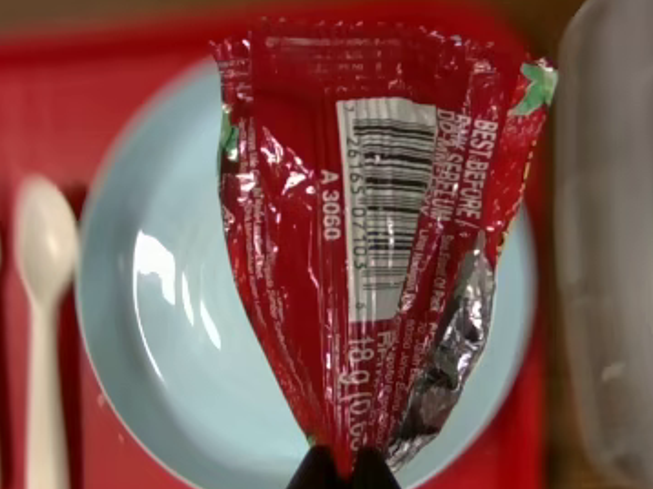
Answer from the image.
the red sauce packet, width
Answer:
51 millimeters, roughly.
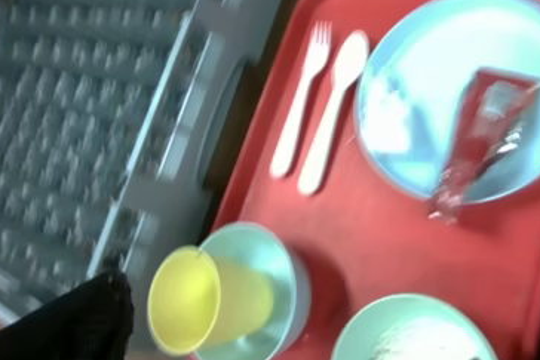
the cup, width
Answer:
96 millimeters, roughly.
